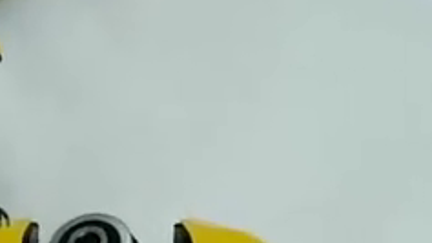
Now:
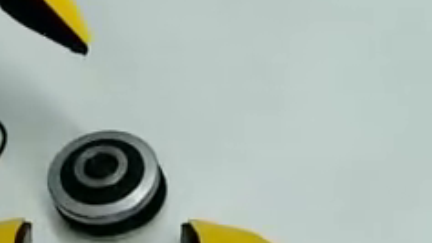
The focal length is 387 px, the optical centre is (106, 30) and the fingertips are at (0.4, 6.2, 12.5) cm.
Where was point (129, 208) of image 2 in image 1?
out of view
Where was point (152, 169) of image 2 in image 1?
[127, 239]
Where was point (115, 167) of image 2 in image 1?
[99, 242]
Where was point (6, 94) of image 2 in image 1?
[1, 177]
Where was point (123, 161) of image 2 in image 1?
[104, 238]
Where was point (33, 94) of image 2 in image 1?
[24, 173]
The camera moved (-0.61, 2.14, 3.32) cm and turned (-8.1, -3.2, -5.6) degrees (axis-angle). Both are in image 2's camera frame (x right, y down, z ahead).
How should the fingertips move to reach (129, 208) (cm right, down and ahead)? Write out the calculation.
Same point in image 1: out of view, so can't triangulate
Depth by eye ≈ 11.9 cm
Right of the camera ≈ 0.8 cm
Down from the camera ≈ 5.9 cm
From the fingertips = (right, down, depth) - fingertips = (0.8, 5.9, 11.9) - (0.4, 6.2, 12.5) = (0.4, -0.3, -0.6) cm
Would the fingertips close on that exact spot? yes
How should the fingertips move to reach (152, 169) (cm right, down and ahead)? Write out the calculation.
Same point in image 1: (127, 239)
Lens distortion: too large to triangulate
Depth by eye ≈ 13.1 cm
Right of the camera ≈ 1.6 cm
Down from the camera ≈ 4.9 cm
From the fingertips = (right, down, depth) - fingertips = (1.6, 4.9, 13.1) - (0.4, 6.2, 12.5) = (1.2, -1.3, 0.6) cm
Would the fingertips close on that exact spot? maybe
